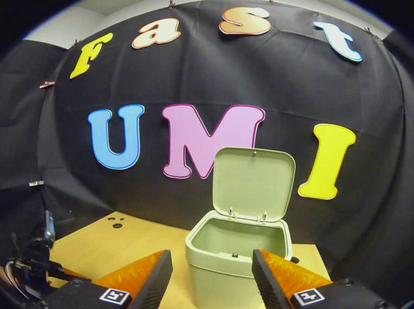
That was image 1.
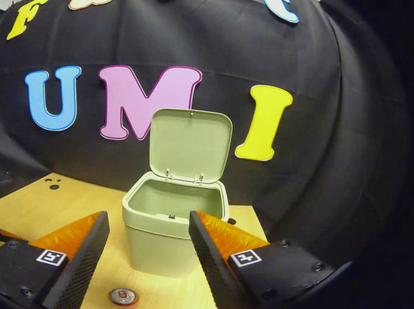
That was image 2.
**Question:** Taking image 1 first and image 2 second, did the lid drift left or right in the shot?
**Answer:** left

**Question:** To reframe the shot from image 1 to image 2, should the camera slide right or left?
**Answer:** right

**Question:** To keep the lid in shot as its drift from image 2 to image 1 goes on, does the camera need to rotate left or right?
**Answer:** right

